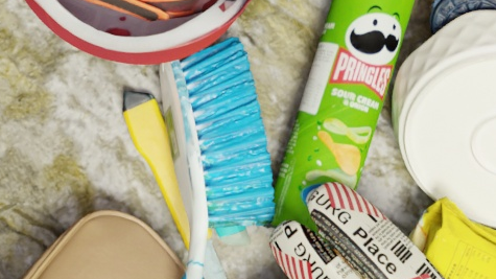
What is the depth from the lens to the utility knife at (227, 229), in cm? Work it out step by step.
Edges: (191, 57), (232, 244)
Real size parallel to the image plane ≈ 16.7 cm
Size in pixels = √((232 - 191)² + (244 - 57)²) = 191 px
Focal length ≈ 960 px
Depth = focal length × real size / size in pixels = 960 × 16.7 / 191 = 83.9 cm
